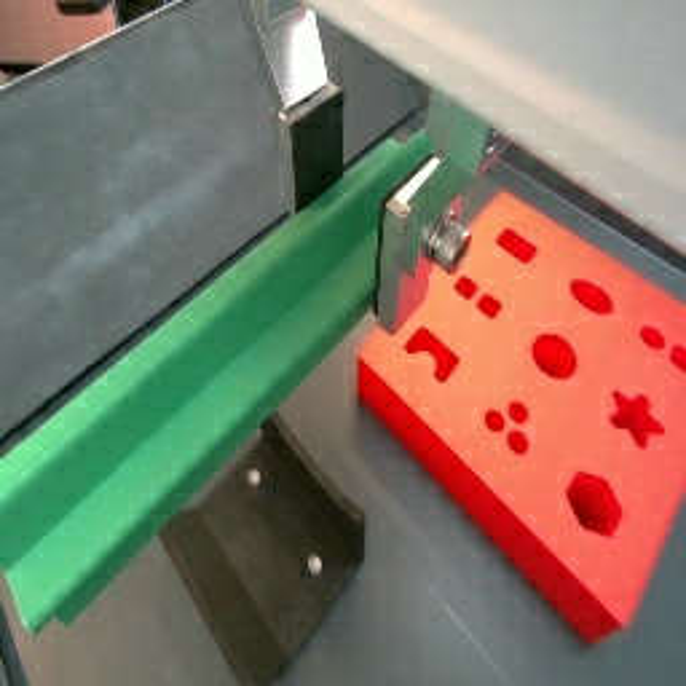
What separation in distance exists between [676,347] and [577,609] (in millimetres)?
192

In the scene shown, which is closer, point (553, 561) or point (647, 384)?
point (553, 561)

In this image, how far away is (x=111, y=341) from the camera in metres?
0.42

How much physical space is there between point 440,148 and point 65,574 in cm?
13.0

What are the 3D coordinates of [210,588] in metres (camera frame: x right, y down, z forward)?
(-0.088, 0.130, 0.293)

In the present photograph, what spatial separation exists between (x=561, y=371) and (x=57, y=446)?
0.37 metres

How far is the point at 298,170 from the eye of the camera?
0.14 m

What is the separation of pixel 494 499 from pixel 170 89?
0.45m

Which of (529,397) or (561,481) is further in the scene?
(529,397)

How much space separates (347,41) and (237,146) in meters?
0.20

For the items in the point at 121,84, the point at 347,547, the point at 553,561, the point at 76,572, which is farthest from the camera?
the point at 121,84

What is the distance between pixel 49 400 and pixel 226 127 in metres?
0.29

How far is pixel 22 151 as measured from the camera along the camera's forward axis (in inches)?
15.59

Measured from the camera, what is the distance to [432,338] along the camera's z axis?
0.36m

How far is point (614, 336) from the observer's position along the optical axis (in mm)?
354

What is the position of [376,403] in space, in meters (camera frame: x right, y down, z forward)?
(0.036, 0.040, 0.372)

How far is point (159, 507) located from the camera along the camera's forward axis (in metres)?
0.11

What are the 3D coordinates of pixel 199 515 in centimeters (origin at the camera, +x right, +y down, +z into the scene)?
(-11.0, 10.5, 33.7)

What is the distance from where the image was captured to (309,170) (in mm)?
146

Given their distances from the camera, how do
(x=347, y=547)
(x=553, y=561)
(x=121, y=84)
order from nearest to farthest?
(x=553, y=561) < (x=347, y=547) < (x=121, y=84)

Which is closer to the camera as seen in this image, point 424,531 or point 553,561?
point 553,561

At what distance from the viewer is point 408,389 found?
337mm

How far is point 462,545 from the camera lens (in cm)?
32.8
